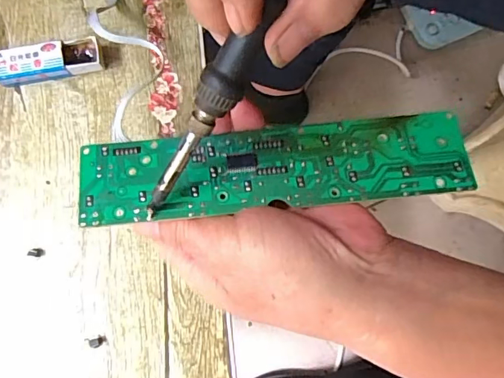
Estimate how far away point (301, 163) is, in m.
0.251
